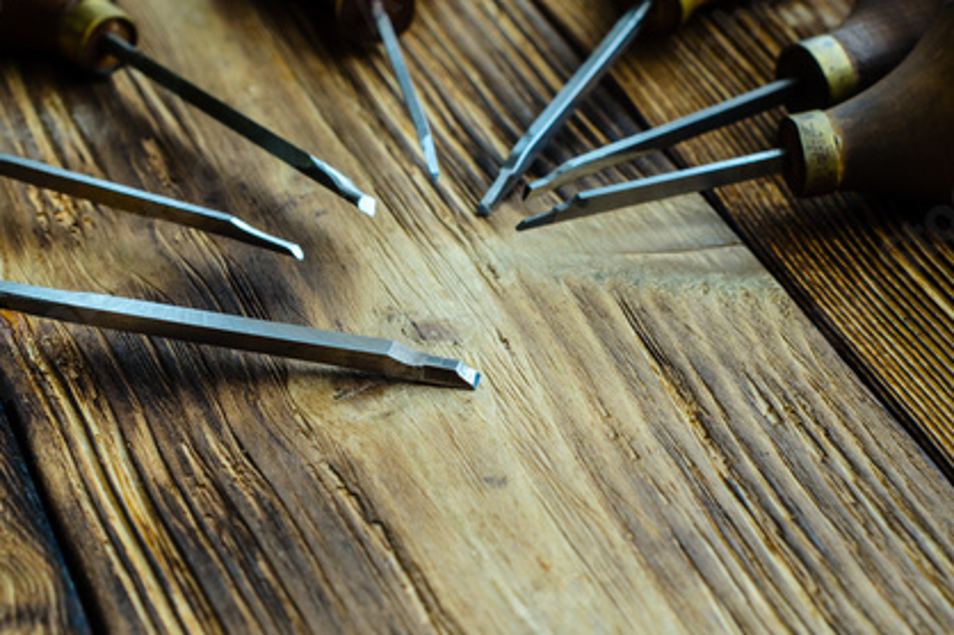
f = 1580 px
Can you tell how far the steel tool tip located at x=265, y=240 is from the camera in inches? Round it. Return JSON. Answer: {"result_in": 9}
